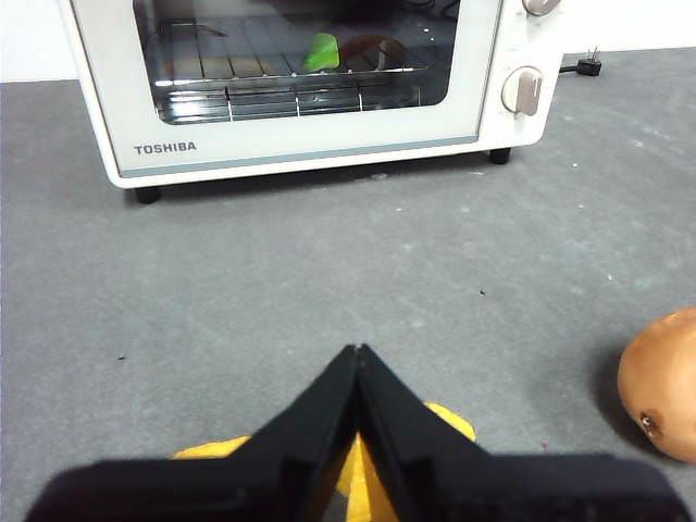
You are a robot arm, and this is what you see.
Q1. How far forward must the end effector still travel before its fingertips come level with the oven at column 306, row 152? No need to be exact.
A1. 12 inches.

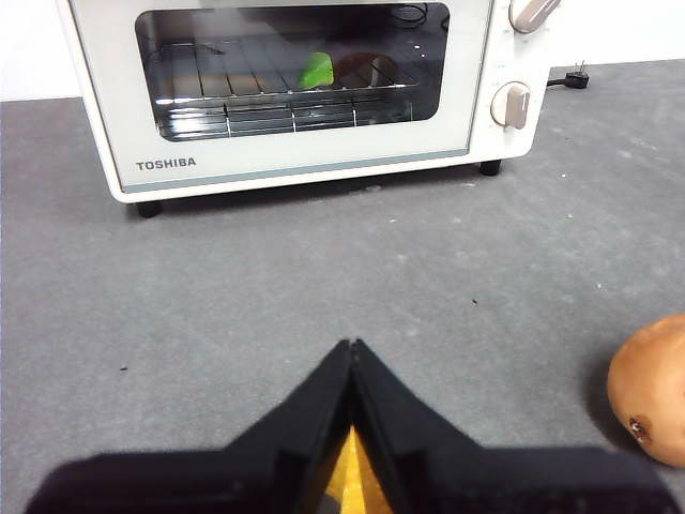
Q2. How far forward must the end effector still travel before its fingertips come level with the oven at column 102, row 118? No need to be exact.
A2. 10 inches.

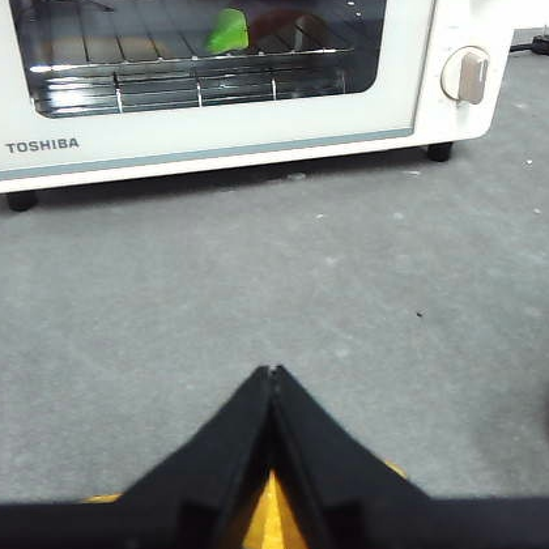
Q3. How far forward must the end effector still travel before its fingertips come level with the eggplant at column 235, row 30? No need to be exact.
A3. 11 inches.

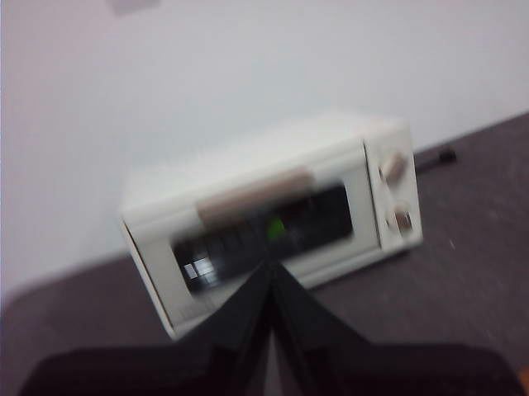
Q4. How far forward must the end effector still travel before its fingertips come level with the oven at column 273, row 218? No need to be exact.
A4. 12 inches.

